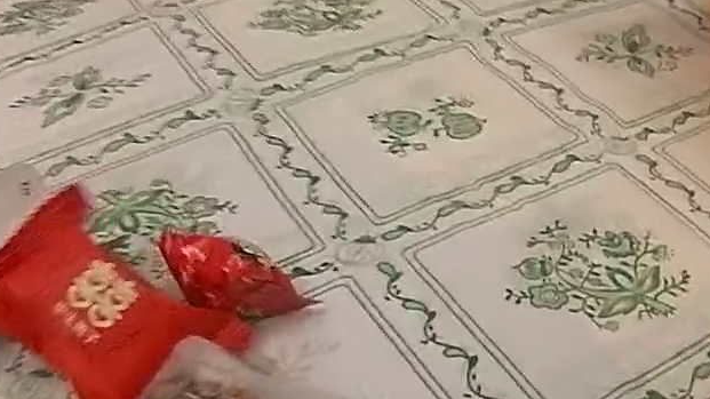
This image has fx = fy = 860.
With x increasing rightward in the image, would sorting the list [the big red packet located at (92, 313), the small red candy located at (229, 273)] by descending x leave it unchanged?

no

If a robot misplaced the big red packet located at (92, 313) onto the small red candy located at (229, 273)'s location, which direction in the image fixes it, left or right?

left

